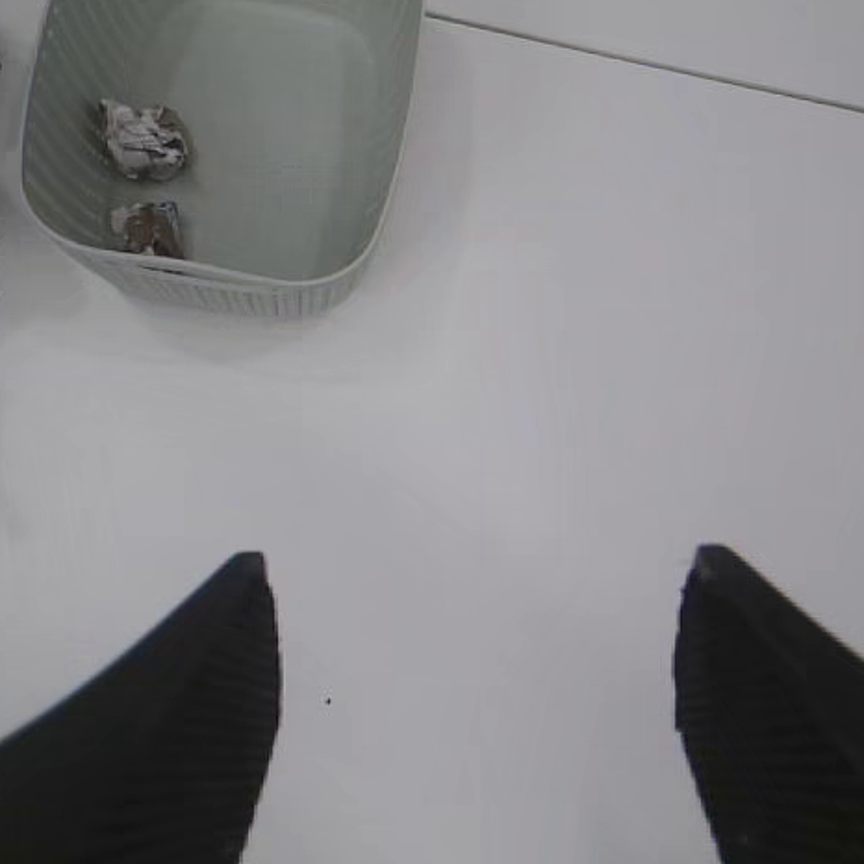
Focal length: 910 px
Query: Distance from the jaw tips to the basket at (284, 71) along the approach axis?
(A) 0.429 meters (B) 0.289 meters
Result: A
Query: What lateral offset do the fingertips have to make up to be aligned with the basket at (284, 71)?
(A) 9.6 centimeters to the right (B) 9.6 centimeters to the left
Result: B
